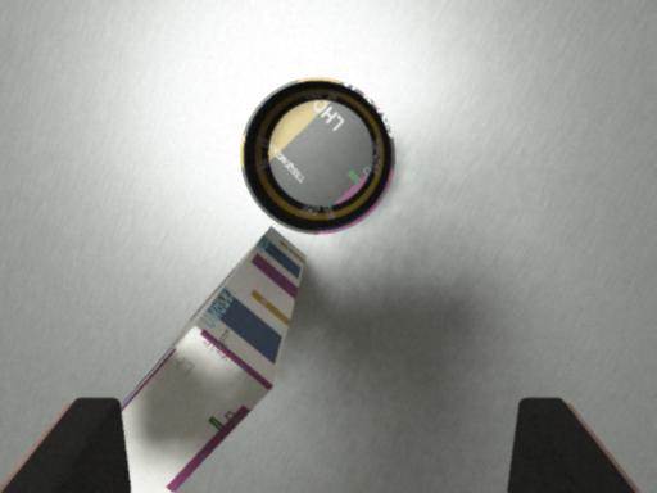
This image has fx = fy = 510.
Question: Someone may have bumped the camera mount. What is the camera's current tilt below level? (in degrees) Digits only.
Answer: 78

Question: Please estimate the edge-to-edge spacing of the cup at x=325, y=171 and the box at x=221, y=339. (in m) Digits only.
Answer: 0.016

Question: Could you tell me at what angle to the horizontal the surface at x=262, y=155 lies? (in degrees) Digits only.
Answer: 82

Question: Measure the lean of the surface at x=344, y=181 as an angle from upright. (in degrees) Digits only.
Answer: 90

